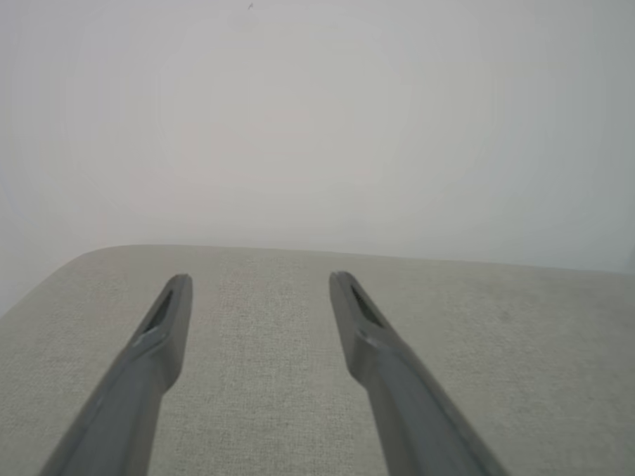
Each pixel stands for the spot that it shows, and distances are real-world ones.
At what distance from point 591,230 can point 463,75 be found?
0.417m

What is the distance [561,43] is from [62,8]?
75.3 centimetres

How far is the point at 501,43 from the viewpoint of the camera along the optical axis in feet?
1.809

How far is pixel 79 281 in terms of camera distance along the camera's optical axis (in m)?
0.391

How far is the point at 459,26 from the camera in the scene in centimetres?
52.9

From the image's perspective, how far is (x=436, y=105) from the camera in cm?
58.7

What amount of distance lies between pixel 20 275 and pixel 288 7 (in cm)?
72.6

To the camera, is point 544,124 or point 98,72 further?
point 544,124

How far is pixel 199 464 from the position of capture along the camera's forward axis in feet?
0.702

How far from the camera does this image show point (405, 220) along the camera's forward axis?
0.678 metres

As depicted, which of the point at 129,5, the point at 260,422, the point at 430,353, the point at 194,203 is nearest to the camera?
the point at 260,422

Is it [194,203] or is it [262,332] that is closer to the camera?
[262,332]

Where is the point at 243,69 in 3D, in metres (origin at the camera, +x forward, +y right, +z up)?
(0.519, -0.114, 0.262)

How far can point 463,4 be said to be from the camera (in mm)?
513

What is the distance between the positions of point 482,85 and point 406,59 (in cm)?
13.4

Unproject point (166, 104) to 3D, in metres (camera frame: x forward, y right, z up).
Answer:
(0.525, -0.244, 0.218)

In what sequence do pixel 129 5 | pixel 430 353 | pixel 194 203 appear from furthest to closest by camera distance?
pixel 194 203
pixel 129 5
pixel 430 353

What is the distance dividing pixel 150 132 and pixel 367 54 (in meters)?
0.369

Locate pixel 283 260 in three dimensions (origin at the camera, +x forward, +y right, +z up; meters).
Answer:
(0.455, -0.045, -0.029)

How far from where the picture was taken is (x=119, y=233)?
61.5 centimetres

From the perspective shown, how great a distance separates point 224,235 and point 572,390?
1.726 feet

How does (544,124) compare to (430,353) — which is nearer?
(430,353)

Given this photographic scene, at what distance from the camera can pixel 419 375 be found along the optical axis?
0.068 m
